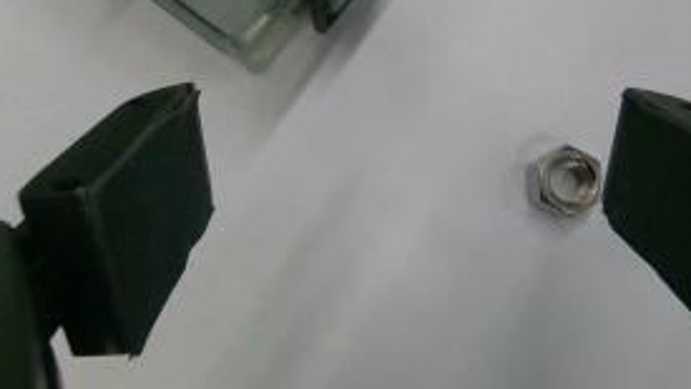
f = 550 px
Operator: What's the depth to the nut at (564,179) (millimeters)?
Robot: Depth: 176 millimeters.
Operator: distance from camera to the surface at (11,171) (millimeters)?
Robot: Roughly 182 millimeters.
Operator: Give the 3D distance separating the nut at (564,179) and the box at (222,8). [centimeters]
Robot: Estimated: 12.8 centimeters.
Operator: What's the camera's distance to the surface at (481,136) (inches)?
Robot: The surface at (481,136) sits about 7.1 inches away.
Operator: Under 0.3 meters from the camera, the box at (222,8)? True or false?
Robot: true
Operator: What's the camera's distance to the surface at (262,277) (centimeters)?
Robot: Around 17.7 centimeters.
